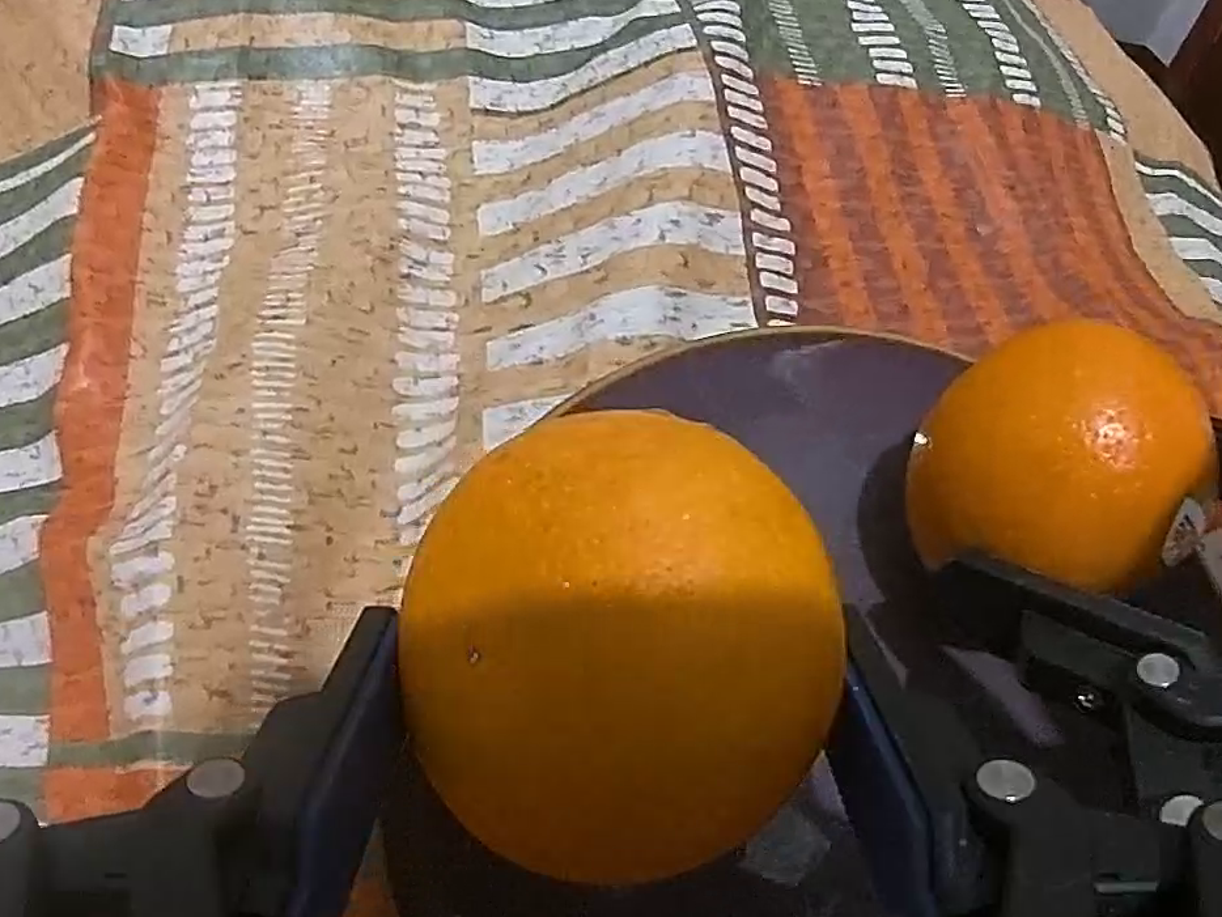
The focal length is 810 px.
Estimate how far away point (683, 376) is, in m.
0.169
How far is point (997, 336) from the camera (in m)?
0.224
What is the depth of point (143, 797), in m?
0.118
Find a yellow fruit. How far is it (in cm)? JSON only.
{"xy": [623, 625], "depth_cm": 8.6}
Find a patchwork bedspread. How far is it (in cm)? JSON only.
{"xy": [288, 124], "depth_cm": 21.3}
